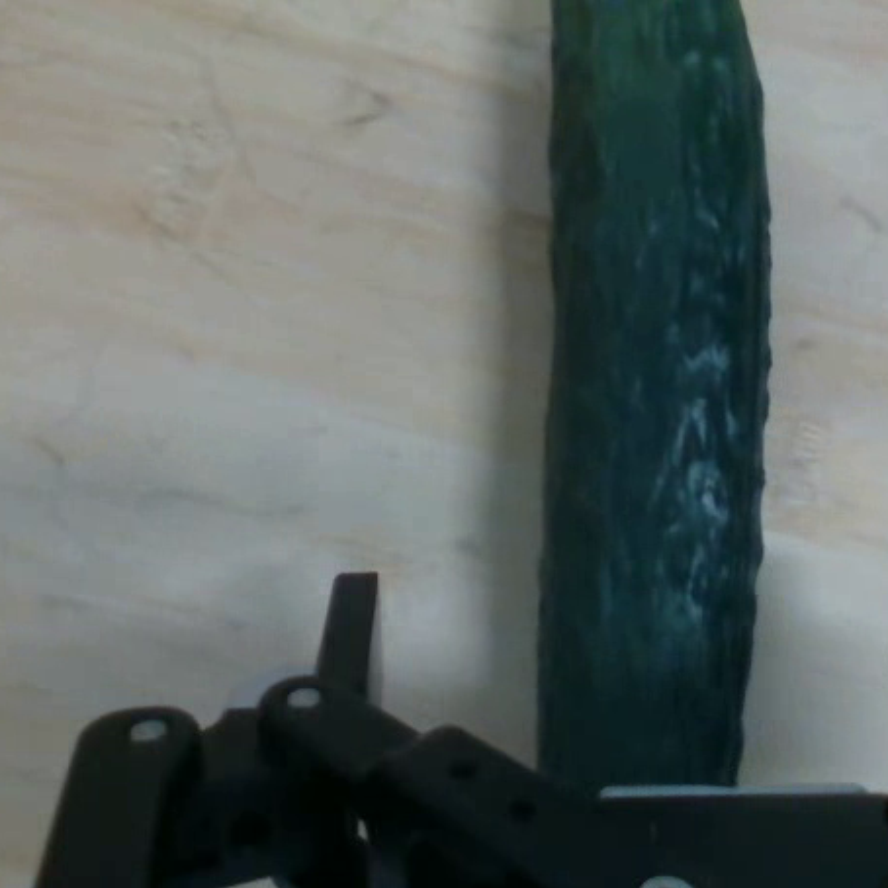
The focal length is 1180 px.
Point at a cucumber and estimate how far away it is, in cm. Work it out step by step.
Position in the image: (660, 401)
Edges: (550, 392), (767, 397)
Size in pixels = sqrt((767 - 550)**2 + (397 - 392)**2) = 217 px
True size ~ 3.7 cm
Distance from the camera = focal length * true size / size in pixels = 1180 * 3.7 / 217 = 20.1 cm
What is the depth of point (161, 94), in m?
0.236
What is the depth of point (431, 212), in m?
0.235
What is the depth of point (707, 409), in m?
0.196
